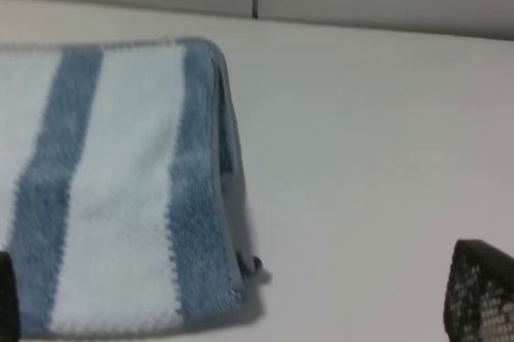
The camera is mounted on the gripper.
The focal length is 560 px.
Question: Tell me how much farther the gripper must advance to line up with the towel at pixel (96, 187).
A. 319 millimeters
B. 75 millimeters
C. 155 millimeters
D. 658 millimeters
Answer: A

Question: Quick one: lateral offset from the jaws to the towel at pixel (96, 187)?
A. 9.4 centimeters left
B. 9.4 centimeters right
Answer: A

